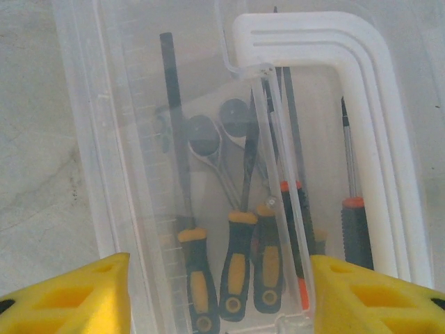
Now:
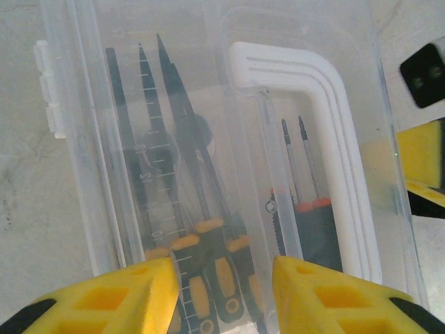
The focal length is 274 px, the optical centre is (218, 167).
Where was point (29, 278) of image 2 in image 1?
[91, 249]
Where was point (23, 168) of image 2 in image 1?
[86, 148]
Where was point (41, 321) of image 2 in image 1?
on the gripper
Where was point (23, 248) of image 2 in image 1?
[86, 222]
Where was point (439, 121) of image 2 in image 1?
out of view
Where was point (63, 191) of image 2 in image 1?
[121, 171]
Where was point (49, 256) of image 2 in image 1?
[108, 230]
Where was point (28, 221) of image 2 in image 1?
[90, 198]
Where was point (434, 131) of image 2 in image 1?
out of view
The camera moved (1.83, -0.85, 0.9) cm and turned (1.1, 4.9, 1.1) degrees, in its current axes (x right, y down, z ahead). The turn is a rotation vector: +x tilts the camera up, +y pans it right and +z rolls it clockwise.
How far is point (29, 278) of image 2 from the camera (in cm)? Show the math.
Match in image 1: (91, 249)
Lens distortion: small
Corrected for the turn = (91, 249) rotated by (-1.1, -4.9, -1.1) degrees = (62, 261)
Disparity in x = 62 − 29 = 33 px
Pixels from centre = 62 − 218 = -156 px
Depth = (focal length × move right − pixels from centre × move ahead) / disparity = (274 × 1.83 − (-156) × 0.9) / 33 = (501.42 − (-140.4)) / 33 = 641.82 / 33 = 19.4 cm
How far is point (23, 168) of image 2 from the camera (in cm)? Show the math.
Match in image 1: (86, 148)
Lens distortion: small
Corrected for the turn = (86, 148) rotated by (-1.1, -4.9, -1.1) degrees = (56, 155)
Disparity in x = 56 − 23 = 33 px
Pixels from centre = 56 − 218 = -162 px
Depth = (focal length × move right − pixels from centre × move ahead) / disparity = (274 × 1.83 − (-162) × 0.9) / 33 = (501.42 − (-145.8)) / 33 = 647.22 / 33 = 19.6 cm
